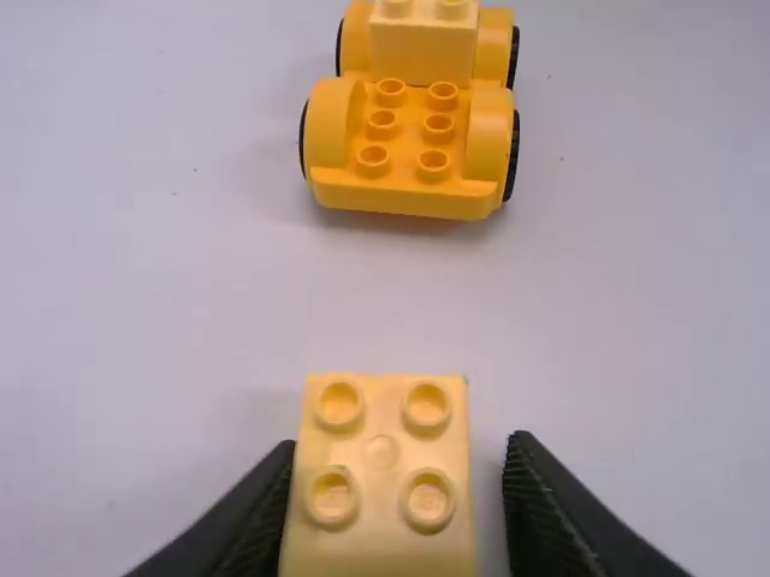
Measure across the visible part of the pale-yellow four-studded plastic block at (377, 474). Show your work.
Real size ≈ 3.2 cm
Edges: (292, 474), (471, 474)
Size in the image = 471 − 292 = 179 px
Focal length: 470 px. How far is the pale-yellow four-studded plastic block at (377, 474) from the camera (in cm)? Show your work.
Distance = focal length × real size ÷ size in the image = 470 × 3.2 ÷ 179 = 8.4 cm
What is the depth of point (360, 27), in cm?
14.4
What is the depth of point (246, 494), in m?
0.068
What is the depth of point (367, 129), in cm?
13.3
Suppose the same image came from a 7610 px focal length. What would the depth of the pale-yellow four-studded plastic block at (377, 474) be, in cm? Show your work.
Distance = focal length × real size ÷ size in the image = 7610 × 3.2 ÷ 179 = 136.0 cm
